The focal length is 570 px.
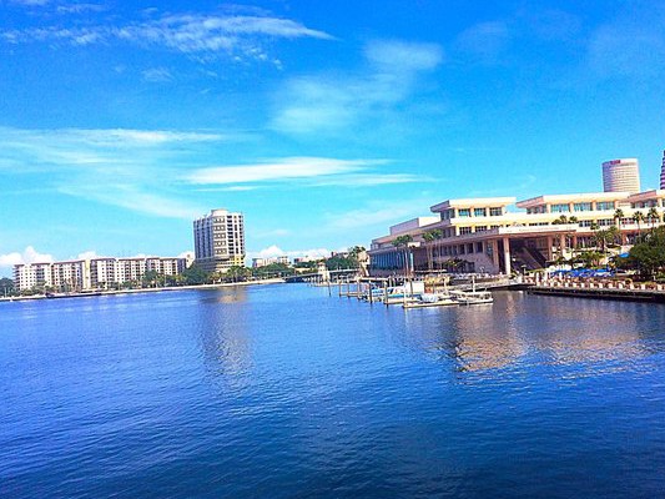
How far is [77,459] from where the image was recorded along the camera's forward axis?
24.0 metres

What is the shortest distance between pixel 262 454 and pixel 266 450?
376mm

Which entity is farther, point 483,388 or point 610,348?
point 610,348

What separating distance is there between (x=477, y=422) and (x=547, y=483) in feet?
20.4

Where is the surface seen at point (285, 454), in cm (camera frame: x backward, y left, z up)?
(-2243, 186, -806)

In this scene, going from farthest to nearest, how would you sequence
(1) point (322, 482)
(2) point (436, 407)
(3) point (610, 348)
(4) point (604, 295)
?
(4) point (604, 295), (3) point (610, 348), (2) point (436, 407), (1) point (322, 482)

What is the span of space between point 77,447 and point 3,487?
400 centimetres

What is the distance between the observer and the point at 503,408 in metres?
26.3

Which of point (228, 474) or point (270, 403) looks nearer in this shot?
point (228, 474)

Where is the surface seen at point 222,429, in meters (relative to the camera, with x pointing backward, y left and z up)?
(-26.32, 5.06, -8.31)

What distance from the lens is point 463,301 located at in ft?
256

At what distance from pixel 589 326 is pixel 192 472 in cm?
3860

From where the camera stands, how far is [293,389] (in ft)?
108

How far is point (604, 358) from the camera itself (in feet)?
115

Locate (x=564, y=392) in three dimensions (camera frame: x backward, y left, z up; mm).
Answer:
(-28230, -11458, -7059)

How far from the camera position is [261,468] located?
70.0 feet

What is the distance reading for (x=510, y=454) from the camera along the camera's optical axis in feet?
68.6

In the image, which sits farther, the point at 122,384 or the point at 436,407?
the point at 122,384

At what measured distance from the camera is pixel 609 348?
1505 inches

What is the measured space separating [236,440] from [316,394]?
24.5ft

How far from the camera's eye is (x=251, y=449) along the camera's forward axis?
23.3m

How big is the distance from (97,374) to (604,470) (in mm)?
36481

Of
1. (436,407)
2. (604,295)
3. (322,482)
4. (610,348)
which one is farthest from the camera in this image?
(604,295)
